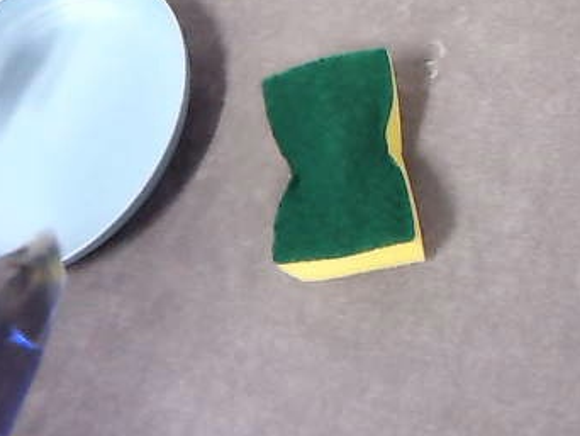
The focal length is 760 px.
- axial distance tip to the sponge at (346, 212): 19.3cm
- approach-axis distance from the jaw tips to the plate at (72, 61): 35.2cm
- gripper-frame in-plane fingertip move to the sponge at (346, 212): right by 0.7cm, down by 9.2cm
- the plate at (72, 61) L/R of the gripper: left
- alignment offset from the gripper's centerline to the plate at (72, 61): left by 16.0cm, down by 7.3cm
